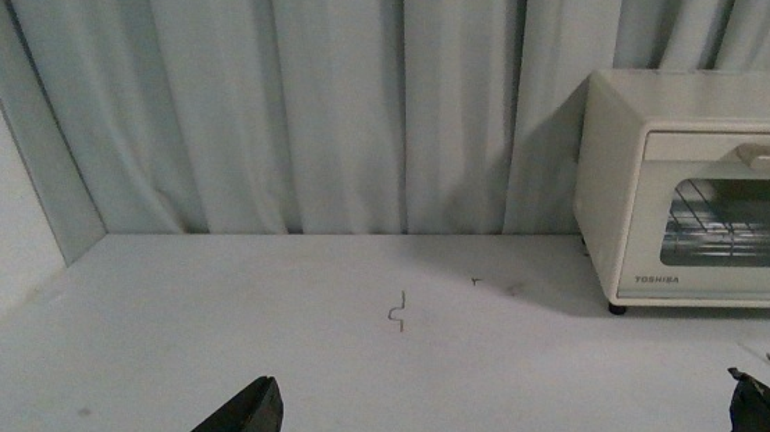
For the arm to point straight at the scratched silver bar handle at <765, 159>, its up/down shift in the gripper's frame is 0.070m down.
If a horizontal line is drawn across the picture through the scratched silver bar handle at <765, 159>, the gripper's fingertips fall below it.
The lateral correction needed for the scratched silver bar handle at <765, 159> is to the right.
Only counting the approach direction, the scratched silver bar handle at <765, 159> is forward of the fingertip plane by 0.324m.
